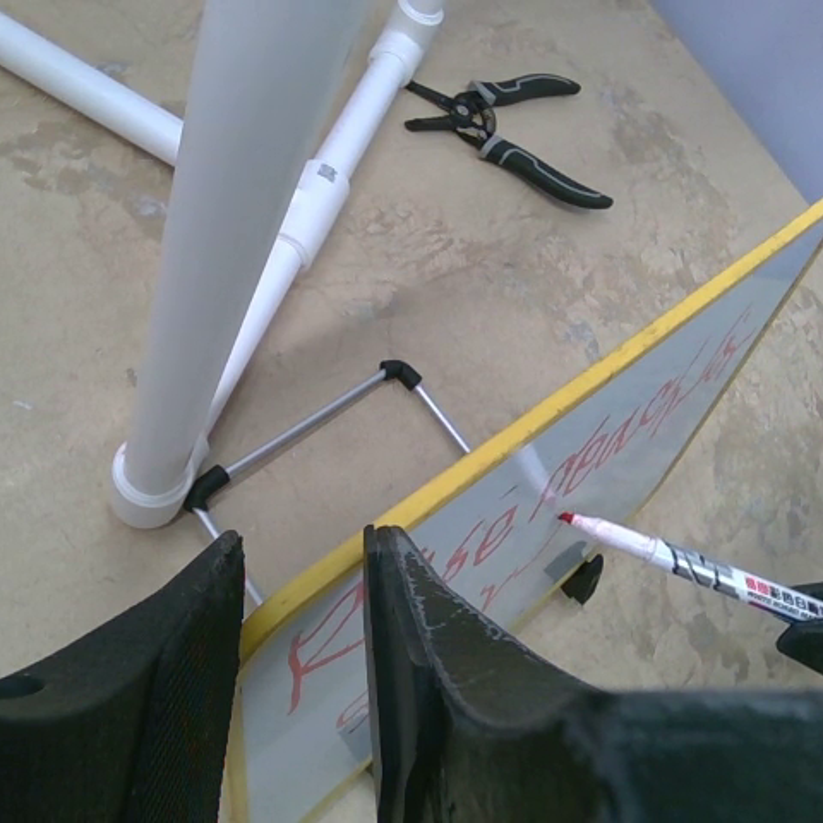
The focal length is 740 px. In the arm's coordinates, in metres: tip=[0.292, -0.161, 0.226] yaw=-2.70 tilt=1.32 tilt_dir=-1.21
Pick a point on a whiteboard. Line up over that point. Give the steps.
Whiteboard: pixel (295, 676)
Spot straight below the gripper: (313, 540)
Error right in the image ≈ 0.006 m (as if seen from straight overhead; perspective puts the point's pixel left of the landing spot)
Error up in the image ≈ -0.022 m
Image right, in the arm's axes = (cos(yaw), sin(yaw)) = (cos(-2.70), sin(-2.70)) = (-0.904, -0.427)
Image up, in the arm's axes = (-sin(yaw), cos(yaw)) = (0.427, -0.904)
Move = error right × image right + error up × image up = 0.006 × (-0.904, -0.427) + (-0.022) × (0.427, -0.904) = (-0.015, 0.017) m
Goal = tip + move = (0.292, -0.161) + (-0.015, 0.017) = (0.277, -0.144) m
Length of the move = √((-0.015)² + 0.017²) = 0.023 m
Lined up before moving (within 0.02 m)? 0.023 ≥ 0.02, so no
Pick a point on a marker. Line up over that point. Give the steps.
Marker: pixel (688, 564)
Spot straight below the gripper: (313, 540)
Error right in the image ≈ 0.148 m
Error up in the image ≈ 0.024 m (as if seen from straight overhead; perspective puts the point's pixel below the landing spot)
Image right, in the arm's axes = (cos(yaw), sin(yaw)) = (cos(-2.70), sin(-2.70)) = (-0.904, -0.427)
Image up, in the arm's axes = (-sin(yaw), cos(yaw)) = (0.427, -0.904)
Move = error right × image right + error up × image up = 0.148 × (-0.904, -0.427) + 0.024 × (0.427, -0.904) = (-0.124, -0.085) m
Goal = tip + move = (0.292, -0.161) + (-0.124, -0.085) = (0.168, -0.246) m
Length of the move = √((-0.124)² + (-0.085)²) = 0.150 m
Lined up before moving (within 0.02 m)? 0.150 ≥ 0.02, so no
